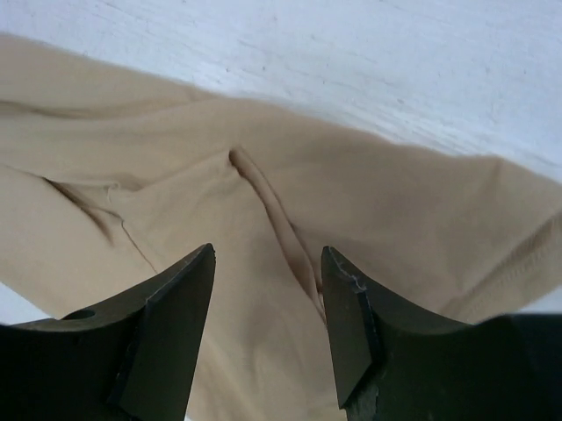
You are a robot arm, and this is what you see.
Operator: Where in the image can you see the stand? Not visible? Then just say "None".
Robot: None
Operator: Need depth of the tan cloth seen at (263, 197) from the camera. Report lengths in mm. No need to be exact. Don't use digits. Not visible? Then just say "None".
Robot: two hundred eighteen millimetres
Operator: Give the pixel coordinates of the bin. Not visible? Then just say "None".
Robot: None
